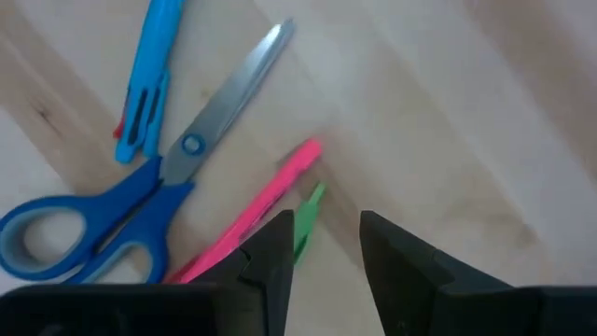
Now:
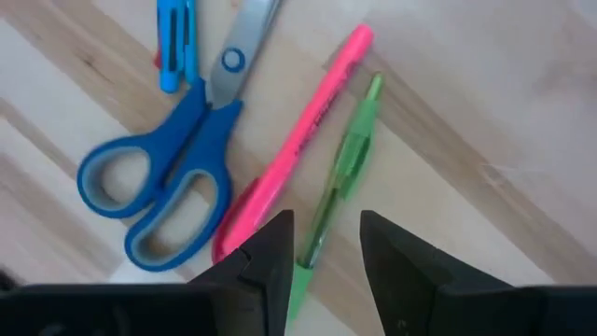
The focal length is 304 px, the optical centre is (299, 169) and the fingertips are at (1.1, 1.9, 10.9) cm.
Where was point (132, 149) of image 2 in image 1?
[71, 210]
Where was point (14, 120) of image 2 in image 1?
out of view
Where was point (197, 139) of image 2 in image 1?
[142, 211]
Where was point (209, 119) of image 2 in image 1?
[158, 193]
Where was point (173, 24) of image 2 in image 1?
[142, 102]
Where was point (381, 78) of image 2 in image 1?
[324, 186]
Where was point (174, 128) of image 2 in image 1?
[121, 196]
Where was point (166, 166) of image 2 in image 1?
[104, 231]
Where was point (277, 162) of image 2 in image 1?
[222, 242]
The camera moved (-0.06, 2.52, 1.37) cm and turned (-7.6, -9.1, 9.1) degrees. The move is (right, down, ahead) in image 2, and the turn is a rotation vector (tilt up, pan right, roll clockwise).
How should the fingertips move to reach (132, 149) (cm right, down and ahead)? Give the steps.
In image 1: (71, 210)
Lens distortion: small
Corrected for the turn = (71, 210) rotated by (7.6, 9.1, -9.1) degrees = (146, 196)
Disparity in y = 196 − 149 = 47 px
Pixels from centre = 196 − 169 = 27 px
Depth = (focal length × move down − pixels from centre × move ahead) ÷ disparity = (304 × 2.52 − 27 × 1.37) ÷ 47 = (766.08 − 36.99) ÷ 47 = 729.09 ÷ 47 = 15.5 cm
Right of the camera = (x − centre x) × depth ÷ focal length = (132 − 299) × 15.5 ÷ 304 = -8.5 cm
Down from the camera = (y − centre y) × depth ÷ focal length = (149 − 169) × 15.5 ÷ 304 = -1.0 cm
Offset = (right, down, depth) − fingertips = (-8.5, -1.0, 15.5) − (1.1, 1.9, 10.9) = (-9.6, -2.9, 4.6) cm
Would the fingertips close on that exact spot? no
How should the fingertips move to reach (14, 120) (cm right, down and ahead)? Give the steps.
In image 1: out of view, so can't triangulate
Depth by eye ≈ 16.5 cm
Right of the camera ≈ -15.7 cm
Down from the camera ≈ -2.7 cm
Offset = (right, down, depth) − fingertips = (-15.7, -2.7, 16.5) − (1.1, 1.9, 10.9) = (-16.8, -4.6, 5.6) cm
Would the fingertips close on that exact spot? no
